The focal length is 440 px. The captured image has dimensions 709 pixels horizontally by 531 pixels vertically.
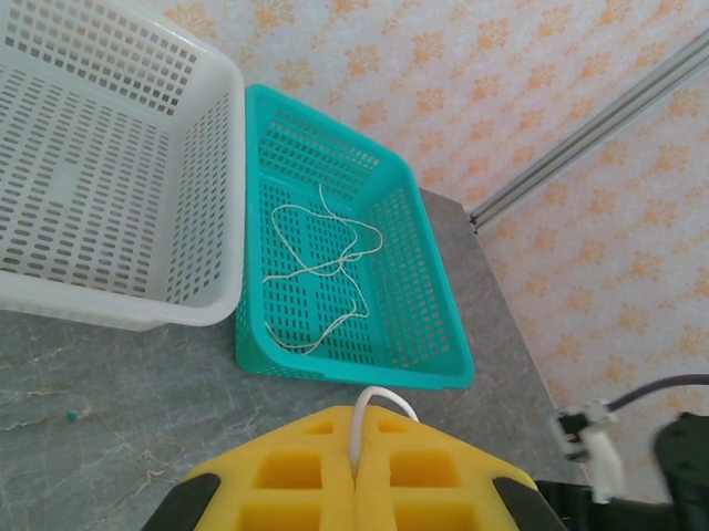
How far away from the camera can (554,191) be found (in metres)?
0.89

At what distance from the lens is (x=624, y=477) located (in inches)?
28.31

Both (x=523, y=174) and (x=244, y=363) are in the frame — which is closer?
(x=244, y=363)

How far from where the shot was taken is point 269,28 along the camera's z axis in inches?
20.73

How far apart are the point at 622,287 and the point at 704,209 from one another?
171mm

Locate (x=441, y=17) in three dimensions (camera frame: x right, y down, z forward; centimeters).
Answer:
(12.2, -32.9, 56.9)

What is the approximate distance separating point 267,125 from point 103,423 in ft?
1.21

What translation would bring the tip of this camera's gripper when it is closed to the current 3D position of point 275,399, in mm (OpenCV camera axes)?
(-73, 94, 327)

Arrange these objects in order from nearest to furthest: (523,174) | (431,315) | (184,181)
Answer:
1. (184,181)
2. (431,315)
3. (523,174)

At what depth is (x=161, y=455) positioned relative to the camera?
335 millimetres

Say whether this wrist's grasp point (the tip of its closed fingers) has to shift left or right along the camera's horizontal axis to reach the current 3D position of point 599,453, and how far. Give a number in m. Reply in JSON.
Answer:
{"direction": "right", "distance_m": 0.195}

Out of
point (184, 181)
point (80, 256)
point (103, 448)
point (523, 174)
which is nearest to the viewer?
point (103, 448)

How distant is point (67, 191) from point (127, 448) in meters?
0.24

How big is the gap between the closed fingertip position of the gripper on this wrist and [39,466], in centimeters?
30.1

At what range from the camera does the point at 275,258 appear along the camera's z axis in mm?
515

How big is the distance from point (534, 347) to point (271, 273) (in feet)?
2.01

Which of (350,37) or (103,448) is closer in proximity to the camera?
(103,448)

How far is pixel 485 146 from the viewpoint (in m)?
0.82

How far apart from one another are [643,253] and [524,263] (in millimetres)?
219

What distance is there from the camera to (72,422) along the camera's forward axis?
31.1 centimetres

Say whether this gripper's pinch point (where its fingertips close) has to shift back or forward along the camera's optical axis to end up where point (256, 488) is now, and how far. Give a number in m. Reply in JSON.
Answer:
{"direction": "back", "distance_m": 0.030}

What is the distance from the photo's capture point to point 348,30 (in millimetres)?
554

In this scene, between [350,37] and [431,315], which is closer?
[431,315]

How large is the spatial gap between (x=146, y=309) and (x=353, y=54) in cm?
46.0

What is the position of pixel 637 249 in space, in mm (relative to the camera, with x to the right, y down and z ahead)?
(506, -30, 757)

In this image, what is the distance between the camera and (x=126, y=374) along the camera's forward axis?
13.82 inches

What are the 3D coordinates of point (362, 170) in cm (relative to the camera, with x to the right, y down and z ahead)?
(2.0, -13.8, 62.7)
